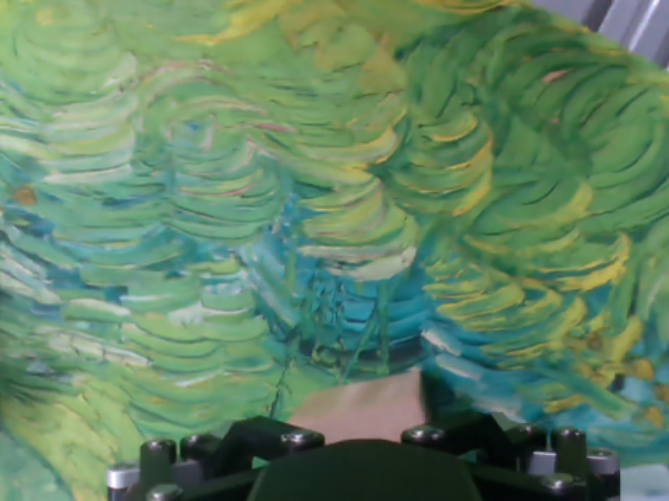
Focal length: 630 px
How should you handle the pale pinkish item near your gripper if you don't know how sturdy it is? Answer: Grip it gently, adding force slowly.
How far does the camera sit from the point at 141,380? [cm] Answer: 34.6 cm from the camera.
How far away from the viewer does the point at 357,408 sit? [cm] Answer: Its depth is about 28.1 cm.
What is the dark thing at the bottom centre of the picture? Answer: It's part of my own gripper, with dark jaws and metal fasteners.
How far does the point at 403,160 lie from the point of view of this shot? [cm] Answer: Looks like 32.6 cm.
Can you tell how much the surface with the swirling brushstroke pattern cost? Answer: No, I can't tell its price from a photo.
